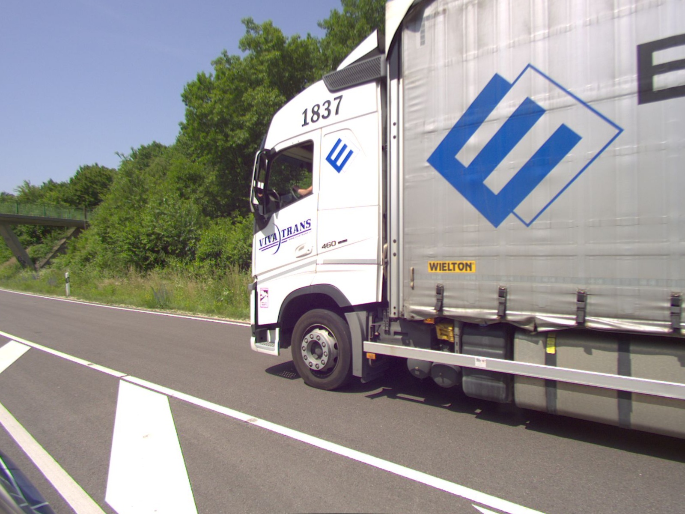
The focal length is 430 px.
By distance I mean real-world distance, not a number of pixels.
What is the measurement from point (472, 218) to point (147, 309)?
43.3ft

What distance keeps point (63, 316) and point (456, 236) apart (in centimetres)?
1240

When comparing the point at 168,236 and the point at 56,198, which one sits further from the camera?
the point at 56,198

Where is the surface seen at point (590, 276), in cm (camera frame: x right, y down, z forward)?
(192, 14, 329)

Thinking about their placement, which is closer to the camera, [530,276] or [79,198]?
[530,276]

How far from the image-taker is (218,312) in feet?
41.7

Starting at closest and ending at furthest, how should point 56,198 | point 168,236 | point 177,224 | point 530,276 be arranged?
point 530,276, point 177,224, point 168,236, point 56,198

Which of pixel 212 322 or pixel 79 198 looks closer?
pixel 212 322

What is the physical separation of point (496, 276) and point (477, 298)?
25 cm

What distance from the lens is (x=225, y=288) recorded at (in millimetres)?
16012

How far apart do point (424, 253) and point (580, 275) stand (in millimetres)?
1326

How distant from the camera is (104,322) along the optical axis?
10541mm

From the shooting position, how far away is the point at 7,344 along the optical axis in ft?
26.2

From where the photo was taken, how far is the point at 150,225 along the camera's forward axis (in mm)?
22822

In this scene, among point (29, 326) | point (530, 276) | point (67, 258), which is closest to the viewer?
point (530, 276)

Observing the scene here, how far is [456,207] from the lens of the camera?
12.6ft

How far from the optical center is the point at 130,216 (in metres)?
24.3

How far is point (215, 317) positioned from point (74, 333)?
3.52 meters

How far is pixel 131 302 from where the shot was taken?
54.4 feet

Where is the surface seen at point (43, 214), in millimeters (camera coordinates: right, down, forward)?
(-27901, -3855, 40035)

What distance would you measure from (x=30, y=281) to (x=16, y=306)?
1868 centimetres

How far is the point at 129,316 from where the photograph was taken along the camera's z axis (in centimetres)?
1217

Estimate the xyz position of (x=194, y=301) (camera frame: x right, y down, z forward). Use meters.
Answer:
(-5.55, 1.63, 16.04)
